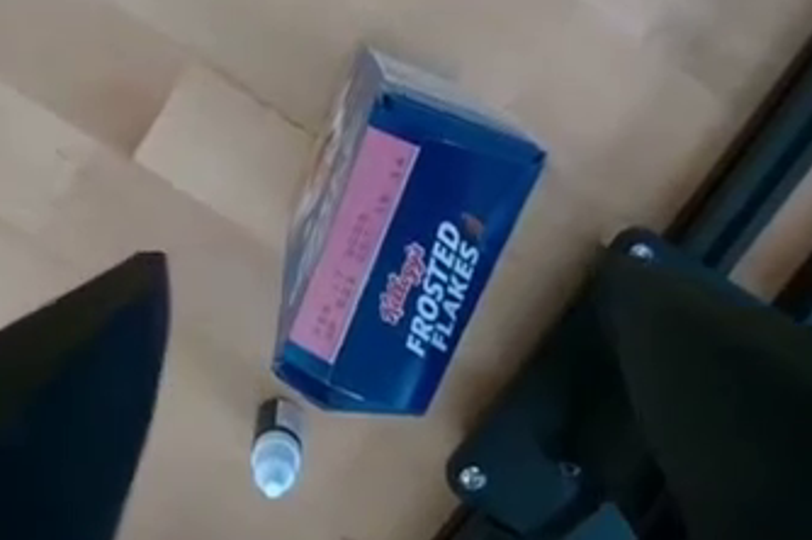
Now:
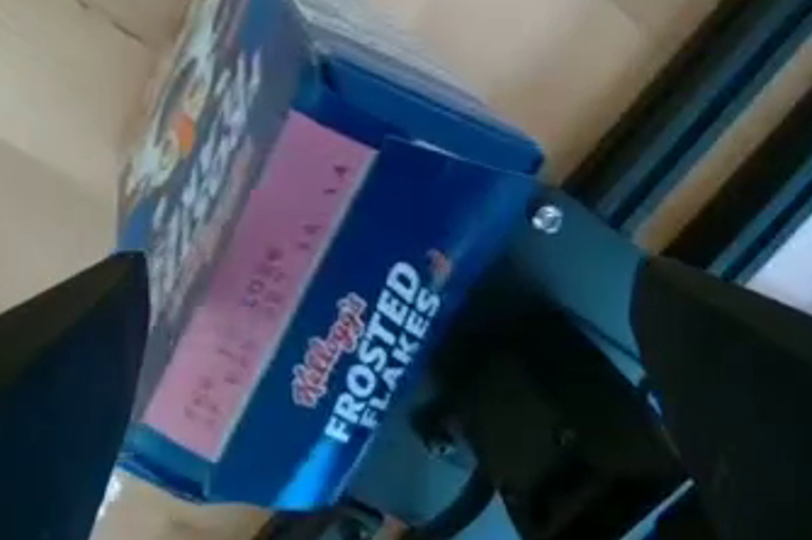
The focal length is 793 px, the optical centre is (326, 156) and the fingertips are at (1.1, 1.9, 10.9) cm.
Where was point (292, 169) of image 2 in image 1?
[370, 163]
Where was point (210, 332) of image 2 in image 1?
[325, 275]
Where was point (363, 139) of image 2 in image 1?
[411, 140]
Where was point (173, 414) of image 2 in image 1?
[306, 332]
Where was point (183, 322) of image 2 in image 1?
[311, 275]
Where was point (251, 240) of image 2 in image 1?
[348, 213]
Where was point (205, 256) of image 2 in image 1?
[324, 230]
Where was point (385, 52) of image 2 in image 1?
[439, 98]
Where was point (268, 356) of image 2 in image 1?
[362, 286]
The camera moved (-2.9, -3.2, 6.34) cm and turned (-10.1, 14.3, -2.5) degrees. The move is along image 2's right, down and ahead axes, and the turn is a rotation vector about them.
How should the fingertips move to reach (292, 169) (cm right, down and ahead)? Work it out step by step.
Match in image 1: (370, 163)
Lens distortion: small
Corrected for the turn = (370, 163) rotated by (10.1, -14.3, 2.5) degrees = (172, 18)
Parallax in y = 18 - 169 = -151 px
Pixels from centre = 18 - 156 = -138 px
Depth = (focal length * move down - pixels from centre * move ahead) / parallax = (793 * (-3.2) - (-138) * 6.34) / (-151) = (-2537.6 - (-874.92)) / (-151) = -1662.68 / (-151) = 11.0 cm
Right of the camera = (x - centre x) * depth / focal length = (292 - 326) * 11.0 / 793 = -0.5 cm
Down from the camera = (y - centre y) * depth / focal length = (169 - 156) * 11.0 / 793 = 0.2 cm
Offset = (right, down, depth) - fingertips = (-0.5, 0.2, 11.0) - (1.1, 1.9, 10.9) = (-1.6, -1.7, 0.1) cm
Is that point where the fingertips would close? maybe
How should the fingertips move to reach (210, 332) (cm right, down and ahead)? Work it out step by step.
Match in image 1: (325, 275)
Lens distortion: small
Corrected for the turn = (325, 275) rotated by (10.1, -14.3, 2.5) degrees = (121, 131)
Parallax in y = 131 - 332 = -201 px
Pixels from centre = 131 - 156 = -25 px
Depth = (focal length * move down - pixels from centre * move ahead) / parallax = (793 * (-3.2) - (-25) * 6.34) / (-201) = (-2537.6 - (-158.5)) / (-201) = -2379.1 / (-201) = 11.8 cm
Right of the camera = (x - centre x) * depth / focal length = (210 - 326) * 11.8 / 793 = -1.7 cm
Down from the camera = (y - centre y) * depth / focal length = (332 - 156) * 11.8 / 793 = 2.6 cm
Offset = (right, down, depth) - fingertips = (-1.7, 2.6, 11.8) - (1.1, 1.9, 10.9) = (-2.8, 0.7, 0.9) cm
Is that point where the fingertips would close? maybe
